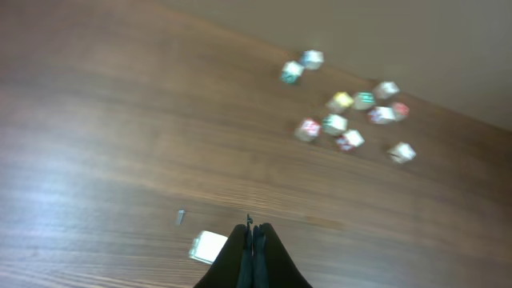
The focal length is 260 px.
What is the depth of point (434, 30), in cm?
52.2
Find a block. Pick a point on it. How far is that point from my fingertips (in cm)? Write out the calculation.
Where the fingertips would meet: at (253, 236), depth ≈ 9.5 cm
Block: at (334, 122), depth ≈ 52.4 cm
Forward = object depth − fingertip depth = 52.4 − 9.5 = 42.9 cm
Right of the fingertips ≈ 15.9 cm
Down from the fingertips ≈ -7.9 cm
Distance = √(forward² + right² + down²) = √(42.9² + 15.9² + (-7.9)²) = 46.4 cm
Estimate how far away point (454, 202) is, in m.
0.591
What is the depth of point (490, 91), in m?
0.651
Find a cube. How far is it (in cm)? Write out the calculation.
Pixel: (308, 130)
Opposite edges: (301, 139), (315, 121)
Size in pixels = √((315 − 301)² + (139 − 121)²) = 23 px
Real size ≈ 4.5 cm
Distance = focal length × real size / size in pixels = 260 × 4.5 / 23 = 50.9 cm
